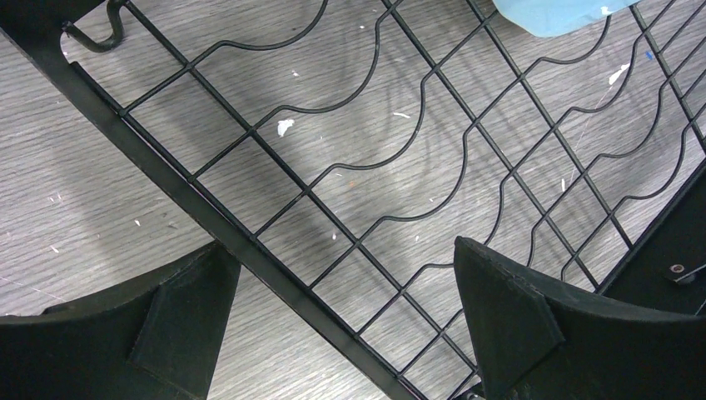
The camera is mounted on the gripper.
- farther one between the spot at pixel (680,237) and the spot at pixel (580,328): spot at pixel (680,237)
- estimated depth of the spot at pixel (290,312) (meters): 0.191
- distance camera to the spot at pixel (426,242) (meters): 0.212
- estimated depth of the spot at pixel (141,65) (meters): 0.162
